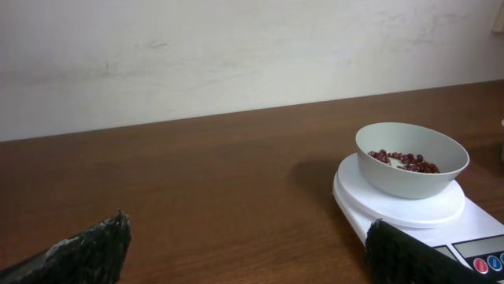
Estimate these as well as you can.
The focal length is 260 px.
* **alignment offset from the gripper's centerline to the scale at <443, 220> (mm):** 208 to the right, 125 down
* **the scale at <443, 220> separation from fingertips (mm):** 279
